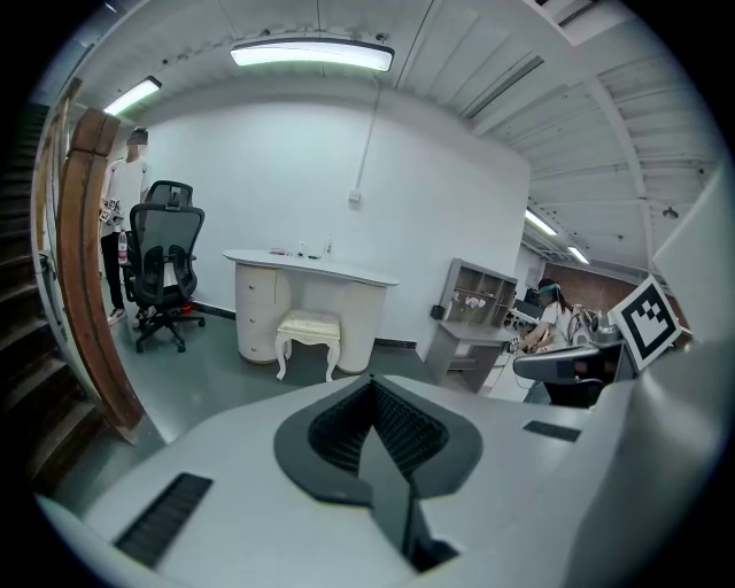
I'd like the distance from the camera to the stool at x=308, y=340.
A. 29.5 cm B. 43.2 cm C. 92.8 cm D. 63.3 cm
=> C. 92.8 cm
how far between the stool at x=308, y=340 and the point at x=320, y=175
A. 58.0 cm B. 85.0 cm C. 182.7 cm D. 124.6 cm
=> D. 124.6 cm
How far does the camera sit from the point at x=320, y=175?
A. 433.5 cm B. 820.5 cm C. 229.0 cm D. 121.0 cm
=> D. 121.0 cm
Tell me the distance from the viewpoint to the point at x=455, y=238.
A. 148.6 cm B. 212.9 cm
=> A. 148.6 cm
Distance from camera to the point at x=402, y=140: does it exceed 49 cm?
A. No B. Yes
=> B. Yes
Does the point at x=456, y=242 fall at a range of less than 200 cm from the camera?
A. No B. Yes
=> B. Yes
